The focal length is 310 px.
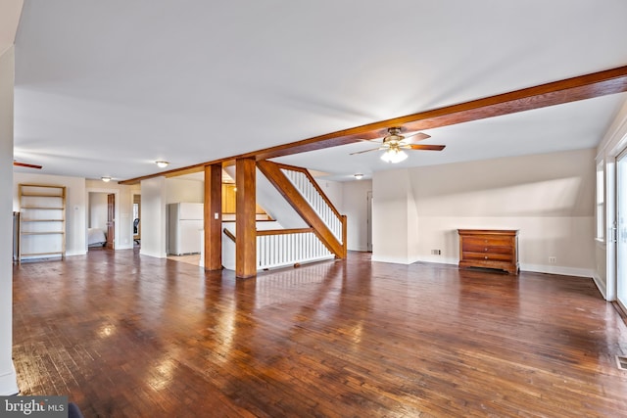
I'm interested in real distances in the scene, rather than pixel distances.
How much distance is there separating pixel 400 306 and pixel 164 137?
4.11 meters

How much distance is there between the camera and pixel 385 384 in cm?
218

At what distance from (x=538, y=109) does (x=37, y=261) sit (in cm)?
1066

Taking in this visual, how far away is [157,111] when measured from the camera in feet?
11.1

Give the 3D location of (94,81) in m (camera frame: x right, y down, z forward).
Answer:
(-1.88, -1.09, 2.62)

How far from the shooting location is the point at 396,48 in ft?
6.97

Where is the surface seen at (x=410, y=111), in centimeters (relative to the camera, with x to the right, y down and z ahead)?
(107, -107, 335)

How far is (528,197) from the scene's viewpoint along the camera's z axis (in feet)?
20.0

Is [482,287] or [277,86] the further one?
[482,287]

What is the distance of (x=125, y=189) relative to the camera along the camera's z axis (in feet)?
35.1

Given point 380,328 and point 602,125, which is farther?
point 602,125

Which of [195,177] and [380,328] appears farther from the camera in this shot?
[195,177]

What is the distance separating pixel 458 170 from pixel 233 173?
5.21 m

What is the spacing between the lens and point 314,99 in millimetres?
3037

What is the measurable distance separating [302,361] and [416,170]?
19.0 feet

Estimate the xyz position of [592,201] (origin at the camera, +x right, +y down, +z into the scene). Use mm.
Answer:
(4971, -140, 5457)

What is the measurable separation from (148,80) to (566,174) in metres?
6.72

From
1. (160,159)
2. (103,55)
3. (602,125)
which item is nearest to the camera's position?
(103,55)

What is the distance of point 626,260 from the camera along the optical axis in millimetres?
3832

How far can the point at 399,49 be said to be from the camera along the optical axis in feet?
7.01

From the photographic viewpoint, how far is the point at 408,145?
3.80m

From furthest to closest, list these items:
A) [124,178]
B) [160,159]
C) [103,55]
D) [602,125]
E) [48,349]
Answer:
[124,178] → [160,159] → [602,125] → [48,349] → [103,55]

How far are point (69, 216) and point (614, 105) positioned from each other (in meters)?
11.9
